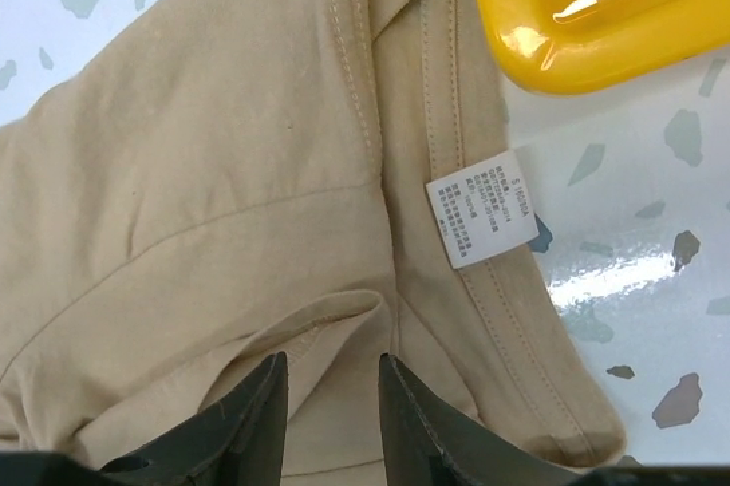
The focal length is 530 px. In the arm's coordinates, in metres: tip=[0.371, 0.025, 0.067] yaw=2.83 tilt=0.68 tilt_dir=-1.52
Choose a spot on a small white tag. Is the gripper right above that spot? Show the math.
Small white tag: pixel (481, 202)
Where the gripper would land: (363, 328)
Offset right in the image ≈ 0.037 m
Offset up in the image ≈ 0.044 m
Image right, in the arm's axes = (cos(yaw), sin(yaw)) = (cos(2.83), sin(2.83)) = (-0.952, 0.307)
Image up, in the arm's axes = (-sin(yaw), cos(yaw)) = (-0.307, -0.952)
Move = offset right · image right + offset up · image up = 0.037 · (-0.952, 0.307) + 0.044 · (-0.307, -0.952) = (-0.049, -0.031) m
Goal = tip + move = (0.371, 0.025) + (-0.049, -0.031) = (0.322, -0.006) m
Length of the move = √((-0.049)² + (-0.031)²) = 0.058 m
Lined up (within 0.02 m)? 0.058 ≥ 0.02, so no
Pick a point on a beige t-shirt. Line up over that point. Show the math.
Beige t-shirt: pixel (205, 208)
Where the gripper would land: (363, 328)
Offset right in the image ≈ -0.060 m
Offset up in the image ≈ 0.040 m
Image right, in the arm's axes = (cos(yaw), sin(yaw)) = (cos(2.83), sin(2.83)) = (-0.952, 0.307)
Image up, in the arm's axes = (-sin(yaw), cos(yaw)) = (-0.307, -0.952)
Move = offset right · image right + offset up · image up = -0.060 · (-0.952, 0.307) + 0.040 · (-0.307, -0.952) = (0.045, -0.056) m
Goal = tip + move = (0.371, 0.025) + (0.045, -0.056) = (0.416, -0.031) m
Length of the move = √(0.045² + (-0.056)²) = 0.072 m
Already lined up (within 0.02 m)? 0.072 ≥ 0.02, so no
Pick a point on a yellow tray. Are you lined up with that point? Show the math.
Yellow tray: pixel (568, 34)
Where the gripper would land: (363, 328)
Offset right in the image ≈ 0.054 m
Offset up in the image ≈ 0.081 m
Image right, in the arm's axes = (cos(yaw), sin(yaw)) = (cos(2.83), sin(2.83)) = (-0.952, 0.307)
Image up, in the arm's axes = (-sin(yaw), cos(yaw)) = (-0.307, -0.952)
Move = offset right · image right + offset up · image up = 0.054 · (-0.952, 0.307) + 0.081 · (-0.307, -0.952) = (-0.076, -0.061) m
Goal = tip + move = (0.371, 0.025) + (-0.076, -0.061) = (0.295, -0.036) m
Length of the move = √((-0.076)² + (-0.061)²) = 0.097 m
Lined up (within 0.02 m)? 0.097 ≥ 0.02, so no
